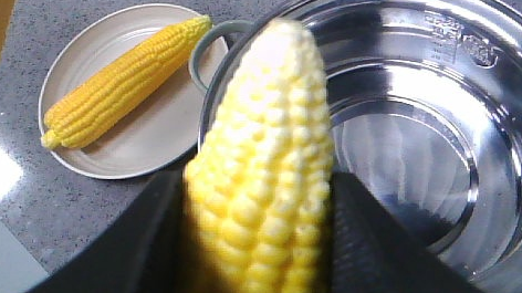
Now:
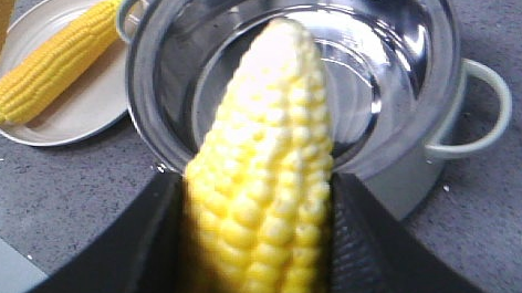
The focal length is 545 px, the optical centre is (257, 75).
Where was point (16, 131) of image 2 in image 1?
[71, 155]
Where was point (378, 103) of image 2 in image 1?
[476, 190]
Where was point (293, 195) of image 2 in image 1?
moved
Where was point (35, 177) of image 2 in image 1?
[87, 208]
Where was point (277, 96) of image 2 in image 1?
moved
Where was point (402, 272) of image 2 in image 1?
on the gripper
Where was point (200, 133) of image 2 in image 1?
hidden
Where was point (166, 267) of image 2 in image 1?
on the gripper
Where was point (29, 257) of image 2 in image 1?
out of view
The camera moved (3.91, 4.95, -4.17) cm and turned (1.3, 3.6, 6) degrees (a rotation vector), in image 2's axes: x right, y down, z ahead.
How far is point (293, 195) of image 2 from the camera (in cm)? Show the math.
Same point in image 1: it moved, so can't triangulate
Depth ≈ 10.7 cm
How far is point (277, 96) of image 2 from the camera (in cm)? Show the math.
Same point in image 1: it moved, so can't triangulate
Depth ≈ 11.0 cm
